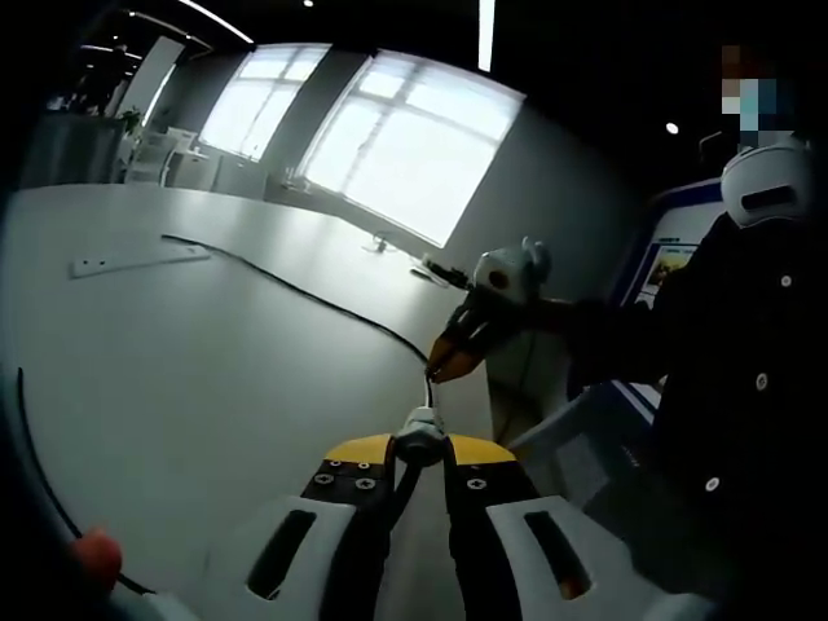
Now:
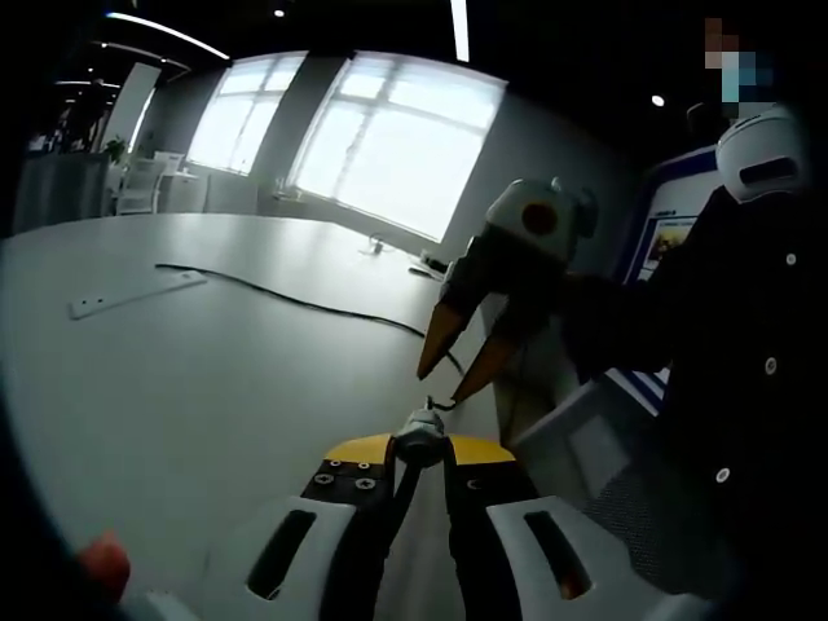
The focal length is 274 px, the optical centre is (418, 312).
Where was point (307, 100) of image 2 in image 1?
[325, 93]
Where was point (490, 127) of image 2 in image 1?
[504, 139]
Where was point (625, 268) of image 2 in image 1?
[623, 290]
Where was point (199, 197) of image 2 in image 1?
[208, 177]
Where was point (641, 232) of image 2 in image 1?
[642, 256]
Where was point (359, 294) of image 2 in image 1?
[360, 288]
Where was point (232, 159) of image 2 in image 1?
[244, 144]
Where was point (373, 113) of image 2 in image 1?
[389, 112]
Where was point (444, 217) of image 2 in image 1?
[449, 224]
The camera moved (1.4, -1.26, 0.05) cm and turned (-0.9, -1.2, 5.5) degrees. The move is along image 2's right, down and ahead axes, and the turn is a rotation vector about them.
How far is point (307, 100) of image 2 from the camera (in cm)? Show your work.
Match in image 1: (325, 93)
Lens distortion: too large to triangulate
Estimated depth ≈ 228.5 cm
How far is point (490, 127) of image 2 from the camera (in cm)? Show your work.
Match in image 1: (504, 139)
Lens distortion: too large to triangulate
Estimated depth ≈ 203.0 cm
